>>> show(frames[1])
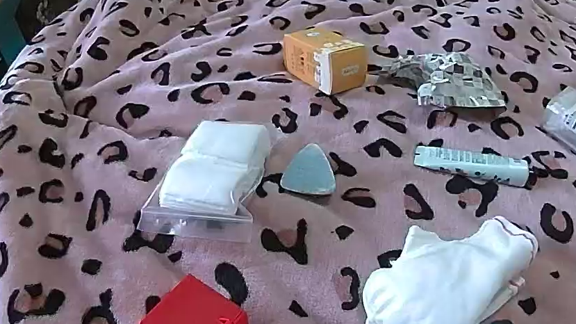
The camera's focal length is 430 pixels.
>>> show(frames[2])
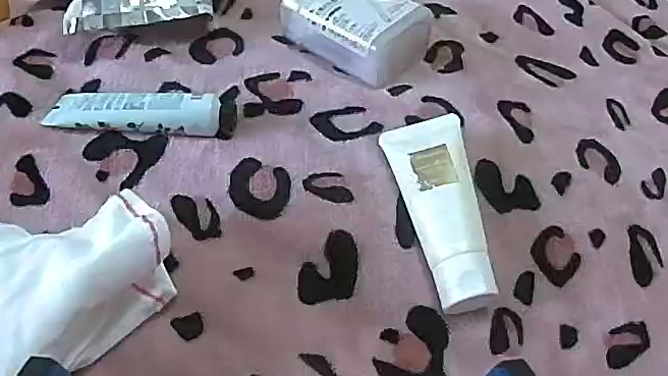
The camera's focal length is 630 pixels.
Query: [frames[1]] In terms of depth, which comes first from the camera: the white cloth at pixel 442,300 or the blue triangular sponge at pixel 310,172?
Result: white cloth
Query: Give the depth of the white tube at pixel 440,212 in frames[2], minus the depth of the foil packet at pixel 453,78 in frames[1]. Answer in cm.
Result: -8.0
